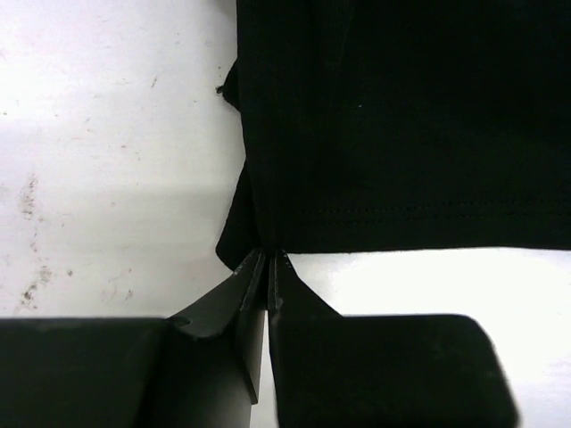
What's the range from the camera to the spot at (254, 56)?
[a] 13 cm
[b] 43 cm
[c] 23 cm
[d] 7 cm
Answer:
a
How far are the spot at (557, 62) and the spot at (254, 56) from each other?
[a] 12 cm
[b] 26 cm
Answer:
a
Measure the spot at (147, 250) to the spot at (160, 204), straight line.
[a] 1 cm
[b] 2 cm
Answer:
b
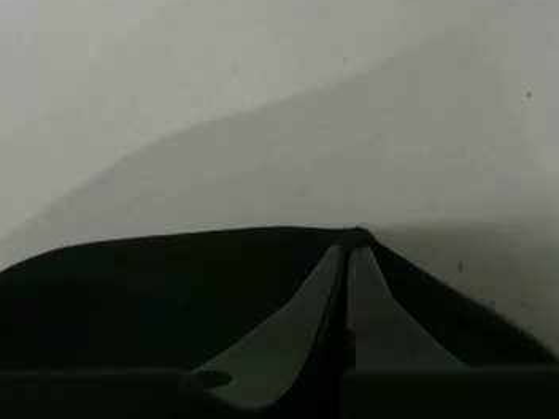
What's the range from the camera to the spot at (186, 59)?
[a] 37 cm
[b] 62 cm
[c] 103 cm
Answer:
a
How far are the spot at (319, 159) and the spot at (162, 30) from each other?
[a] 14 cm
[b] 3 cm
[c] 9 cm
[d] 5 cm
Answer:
a
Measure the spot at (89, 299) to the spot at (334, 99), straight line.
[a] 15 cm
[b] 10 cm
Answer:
a
